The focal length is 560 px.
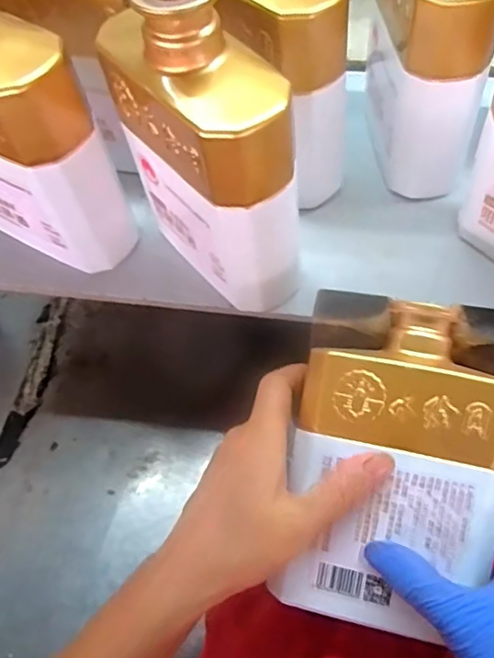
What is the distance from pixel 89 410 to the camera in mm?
467

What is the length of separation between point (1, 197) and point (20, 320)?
178 millimetres

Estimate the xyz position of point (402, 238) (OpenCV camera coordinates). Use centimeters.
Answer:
(10.4, -5.9, 36.9)

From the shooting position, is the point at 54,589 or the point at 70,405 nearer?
the point at 54,589

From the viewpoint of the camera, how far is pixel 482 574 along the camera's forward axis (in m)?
0.261

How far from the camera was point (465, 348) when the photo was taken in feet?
0.995

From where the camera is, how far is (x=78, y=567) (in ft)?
1.283

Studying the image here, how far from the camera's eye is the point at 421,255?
35.9 centimetres

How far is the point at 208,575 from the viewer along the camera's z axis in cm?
26.6

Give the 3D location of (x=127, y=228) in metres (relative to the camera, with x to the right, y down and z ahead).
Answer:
(-0.076, -0.064, 0.378)

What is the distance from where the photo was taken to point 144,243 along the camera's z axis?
397 mm

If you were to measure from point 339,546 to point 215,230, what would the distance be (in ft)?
0.575

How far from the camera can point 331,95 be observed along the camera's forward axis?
1.088ft

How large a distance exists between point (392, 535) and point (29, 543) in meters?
0.267

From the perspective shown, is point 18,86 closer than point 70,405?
Yes

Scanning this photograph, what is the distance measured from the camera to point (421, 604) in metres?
0.250

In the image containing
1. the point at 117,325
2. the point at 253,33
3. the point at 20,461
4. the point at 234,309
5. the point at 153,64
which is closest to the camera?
the point at 153,64

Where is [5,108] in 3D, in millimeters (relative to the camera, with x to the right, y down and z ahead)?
(-111, -102, 278)

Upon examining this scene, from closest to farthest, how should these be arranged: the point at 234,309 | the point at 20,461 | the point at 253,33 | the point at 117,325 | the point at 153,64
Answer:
the point at 153,64 → the point at 253,33 → the point at 234,309 → the point at 20,461 → the point at 117,325

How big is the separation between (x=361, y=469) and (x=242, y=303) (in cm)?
13.2

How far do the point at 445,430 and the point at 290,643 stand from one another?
0.151 meters

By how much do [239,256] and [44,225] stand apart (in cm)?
12.8
